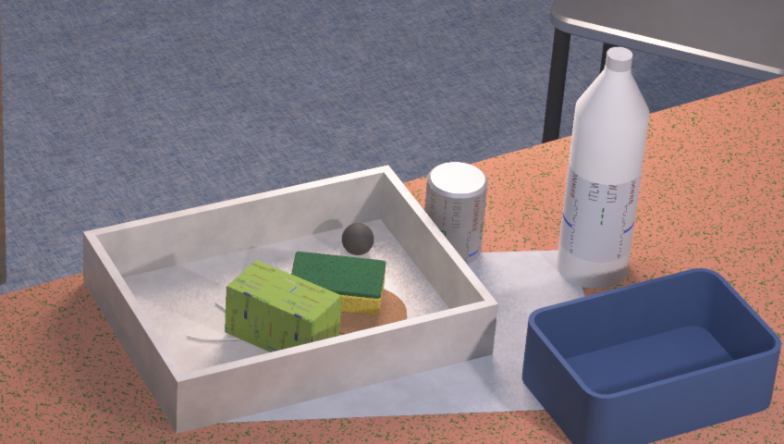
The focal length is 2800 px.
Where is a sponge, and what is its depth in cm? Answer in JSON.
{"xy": [345, 278], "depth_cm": 333.8}
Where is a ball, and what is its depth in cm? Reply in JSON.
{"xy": [358, 239], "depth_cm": 341.1}
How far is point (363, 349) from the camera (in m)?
3.203
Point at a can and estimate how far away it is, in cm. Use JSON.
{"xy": [459, 205], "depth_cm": 337.7}
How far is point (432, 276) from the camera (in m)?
3.389
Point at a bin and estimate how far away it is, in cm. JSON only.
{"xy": [650, 360], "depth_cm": 330.6}
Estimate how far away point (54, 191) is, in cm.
493.1
